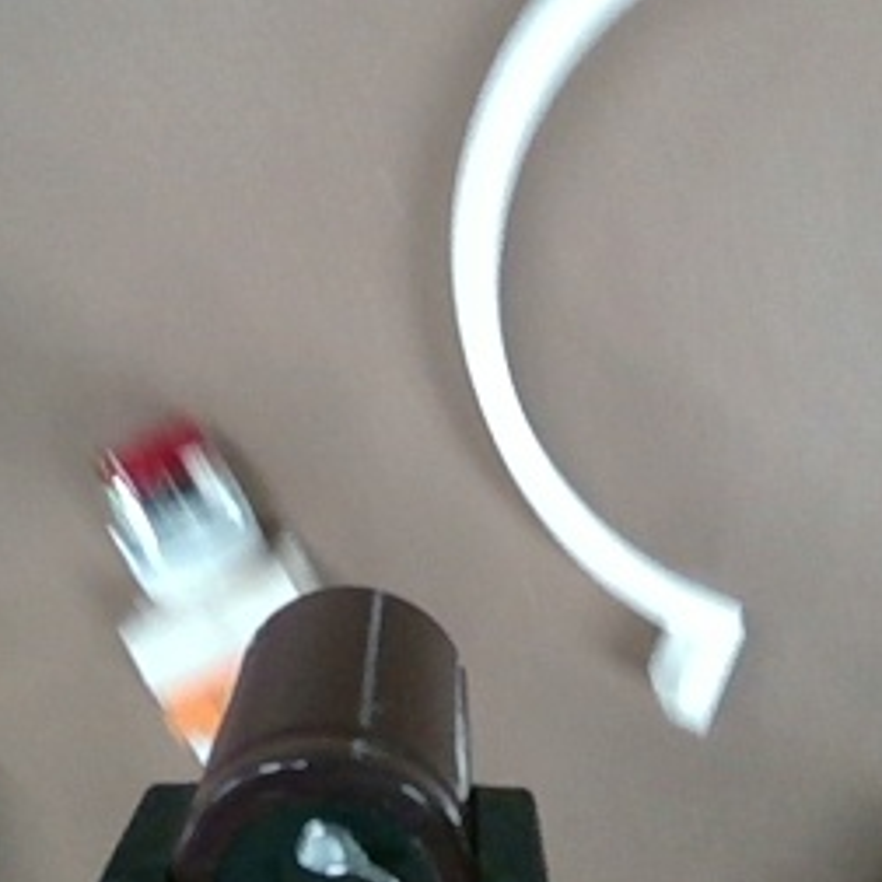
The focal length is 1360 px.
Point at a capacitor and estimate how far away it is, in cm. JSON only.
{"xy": [327, 869], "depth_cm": 13.5}
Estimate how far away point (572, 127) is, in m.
0.28
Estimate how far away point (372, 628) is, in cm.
16.6
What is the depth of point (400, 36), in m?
0.28
